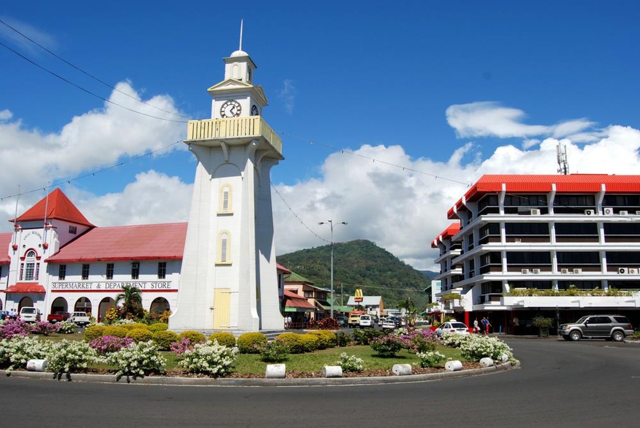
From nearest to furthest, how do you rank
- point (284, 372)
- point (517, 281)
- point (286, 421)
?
point (286, 421) → point (284, 372) → point (517, 281)

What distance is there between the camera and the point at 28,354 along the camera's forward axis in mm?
15859

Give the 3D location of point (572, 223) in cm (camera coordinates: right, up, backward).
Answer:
(2393, -94, -4962)

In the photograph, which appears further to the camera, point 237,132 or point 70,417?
point 237,132

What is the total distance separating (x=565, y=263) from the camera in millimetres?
49094

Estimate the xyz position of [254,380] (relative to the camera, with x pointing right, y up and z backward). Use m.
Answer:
(-1.77, -4.51, -14.19)

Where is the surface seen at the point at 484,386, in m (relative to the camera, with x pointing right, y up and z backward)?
(4.36, -4.56, -13.89)

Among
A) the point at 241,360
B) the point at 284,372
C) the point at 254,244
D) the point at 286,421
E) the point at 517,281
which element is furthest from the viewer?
the point at 517,281

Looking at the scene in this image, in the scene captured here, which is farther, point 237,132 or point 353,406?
point 237,132

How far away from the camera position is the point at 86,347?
15.2m

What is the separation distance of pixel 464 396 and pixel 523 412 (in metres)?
2.06

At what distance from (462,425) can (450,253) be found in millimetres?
57520

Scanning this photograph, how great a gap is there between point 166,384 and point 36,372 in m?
4.19

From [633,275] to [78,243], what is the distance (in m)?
52.8

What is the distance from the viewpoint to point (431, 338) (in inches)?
787

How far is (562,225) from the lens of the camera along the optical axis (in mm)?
49594

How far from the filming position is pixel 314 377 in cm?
1459

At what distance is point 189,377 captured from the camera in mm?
14469

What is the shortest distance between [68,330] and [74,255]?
19729 millimetres

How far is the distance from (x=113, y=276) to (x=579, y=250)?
43.2 m

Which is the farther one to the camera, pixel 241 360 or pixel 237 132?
pixel 237 132

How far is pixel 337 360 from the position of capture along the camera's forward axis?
57.8ft

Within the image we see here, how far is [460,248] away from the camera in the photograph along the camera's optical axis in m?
69.0
